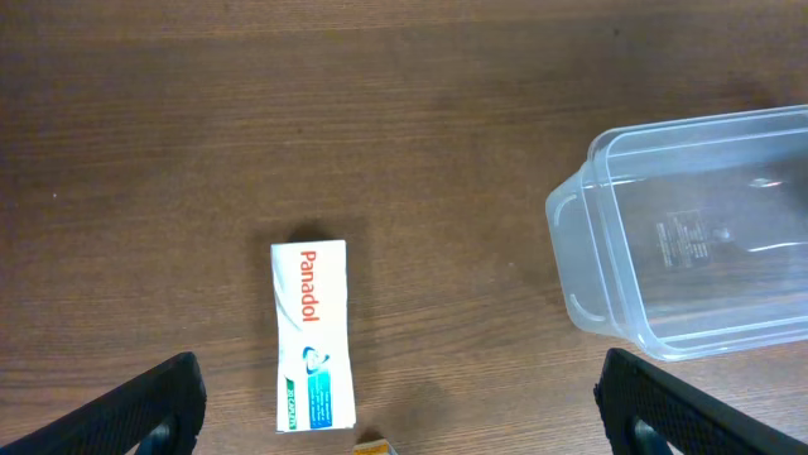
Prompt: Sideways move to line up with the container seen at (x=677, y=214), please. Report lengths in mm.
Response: 226 mm right, more or less.

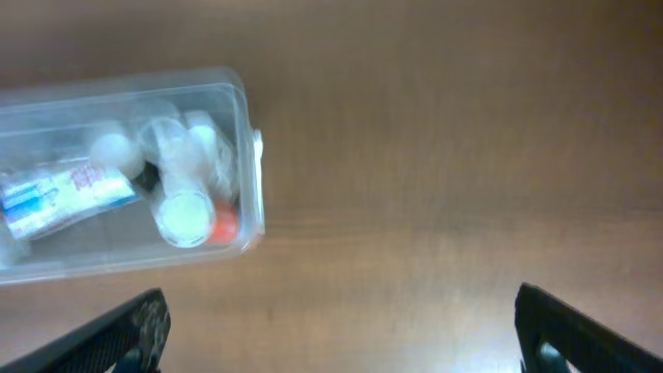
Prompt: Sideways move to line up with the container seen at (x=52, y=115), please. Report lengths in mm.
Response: 220 mm left, more or less.

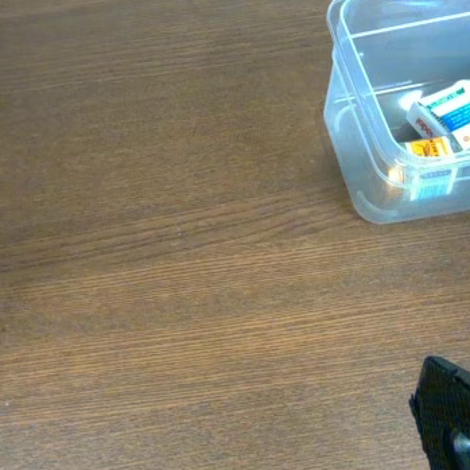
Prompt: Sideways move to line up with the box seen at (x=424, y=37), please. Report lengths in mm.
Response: 156 mm right, more or less.

